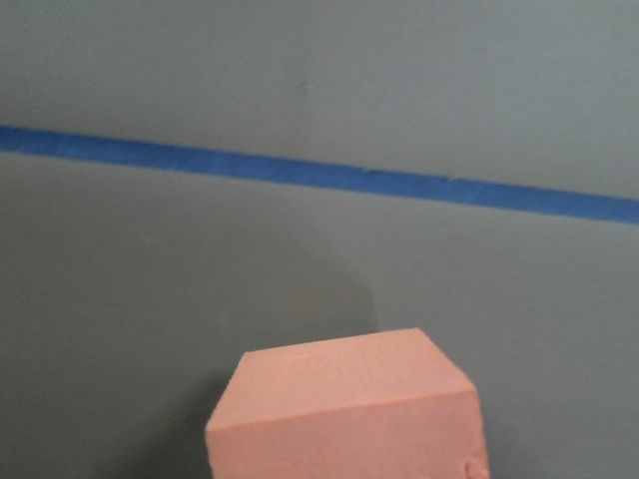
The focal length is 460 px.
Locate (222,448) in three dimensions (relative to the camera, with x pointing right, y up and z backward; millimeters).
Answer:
(-21, -44, -98)

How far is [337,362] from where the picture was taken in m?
0.126

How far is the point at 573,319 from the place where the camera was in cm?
17.6

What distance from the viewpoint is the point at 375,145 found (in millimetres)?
174

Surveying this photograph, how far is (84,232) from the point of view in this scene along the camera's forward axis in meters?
0.170

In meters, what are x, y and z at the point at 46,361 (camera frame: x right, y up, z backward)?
(-0.100, -0.044, -0.169)

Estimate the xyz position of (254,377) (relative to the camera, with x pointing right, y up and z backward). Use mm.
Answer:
(-18, -36, -125)

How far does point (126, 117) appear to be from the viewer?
17.2 cm

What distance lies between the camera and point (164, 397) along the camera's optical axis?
0.556ft

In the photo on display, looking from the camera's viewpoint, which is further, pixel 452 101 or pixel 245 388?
pixel 452 101

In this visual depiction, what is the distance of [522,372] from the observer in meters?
0.175

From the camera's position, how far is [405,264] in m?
0.174

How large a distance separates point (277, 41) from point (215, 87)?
2.8cm

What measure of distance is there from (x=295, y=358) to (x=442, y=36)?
0.129 metres

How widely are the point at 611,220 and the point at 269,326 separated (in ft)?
0.448

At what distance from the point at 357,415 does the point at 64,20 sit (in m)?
0.171

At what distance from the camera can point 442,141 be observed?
0.176 meters

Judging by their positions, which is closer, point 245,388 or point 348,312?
point 245,388

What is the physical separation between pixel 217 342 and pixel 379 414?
0.089 m

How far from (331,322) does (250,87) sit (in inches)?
3.64

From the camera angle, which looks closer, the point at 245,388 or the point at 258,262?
the point at 245,388
